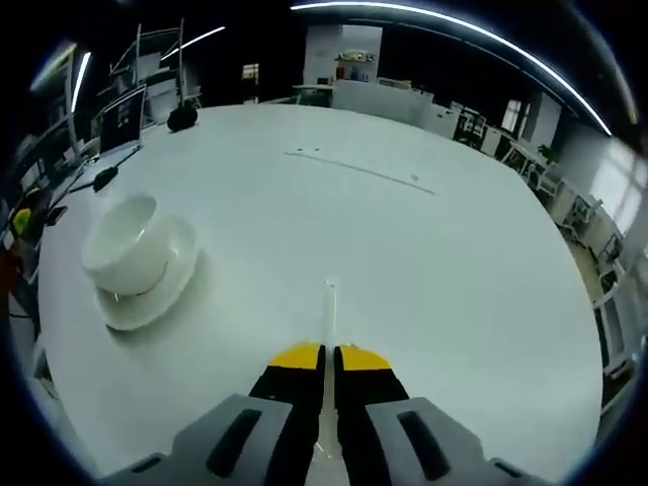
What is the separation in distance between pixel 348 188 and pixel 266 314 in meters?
0.215

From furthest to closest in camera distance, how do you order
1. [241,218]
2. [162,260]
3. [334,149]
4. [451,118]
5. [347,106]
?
[451,118], [347,106], [334,149], [241,218], [162,260]

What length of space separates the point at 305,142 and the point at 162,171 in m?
0.334

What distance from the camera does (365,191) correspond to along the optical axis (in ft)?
0.996

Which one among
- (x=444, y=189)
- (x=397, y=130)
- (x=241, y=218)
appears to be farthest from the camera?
(x=397, y=130)

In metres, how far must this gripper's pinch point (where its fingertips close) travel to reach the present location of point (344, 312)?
0.041

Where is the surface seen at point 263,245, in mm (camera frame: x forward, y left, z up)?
(213, 67, -1)

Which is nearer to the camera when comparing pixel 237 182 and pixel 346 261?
pixel 346 261

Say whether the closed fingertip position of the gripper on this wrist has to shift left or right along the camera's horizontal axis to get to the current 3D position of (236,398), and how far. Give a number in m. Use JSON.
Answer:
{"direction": "left", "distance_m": 0.042}

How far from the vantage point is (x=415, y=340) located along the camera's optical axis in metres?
0.152

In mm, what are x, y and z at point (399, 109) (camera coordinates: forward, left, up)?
(785, -316, 603)

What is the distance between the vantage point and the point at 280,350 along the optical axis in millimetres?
141

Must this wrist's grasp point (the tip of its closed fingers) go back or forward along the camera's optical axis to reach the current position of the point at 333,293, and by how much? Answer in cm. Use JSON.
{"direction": "forward", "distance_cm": 5.3}

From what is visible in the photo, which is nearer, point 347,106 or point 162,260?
point 162,260

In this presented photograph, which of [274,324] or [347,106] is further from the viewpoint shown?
[347,106]

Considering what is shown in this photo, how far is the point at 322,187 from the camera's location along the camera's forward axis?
30.1cm

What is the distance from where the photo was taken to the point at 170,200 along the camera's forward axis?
262 mm

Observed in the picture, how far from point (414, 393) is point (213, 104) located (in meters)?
5.977

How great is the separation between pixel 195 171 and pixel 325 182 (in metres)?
0.251

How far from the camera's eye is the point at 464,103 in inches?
133.21

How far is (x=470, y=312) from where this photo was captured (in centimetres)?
17.0

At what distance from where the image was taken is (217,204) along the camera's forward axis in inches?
10.22

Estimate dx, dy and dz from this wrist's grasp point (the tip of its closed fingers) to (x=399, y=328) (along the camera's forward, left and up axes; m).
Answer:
(0.032, -0.047, -0.014)

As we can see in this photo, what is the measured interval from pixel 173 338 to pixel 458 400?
0.772 ft

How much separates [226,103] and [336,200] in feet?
18.666

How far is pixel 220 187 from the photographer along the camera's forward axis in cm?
29.0

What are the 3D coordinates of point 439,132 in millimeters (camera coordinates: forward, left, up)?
(2449, -1582, 1601)
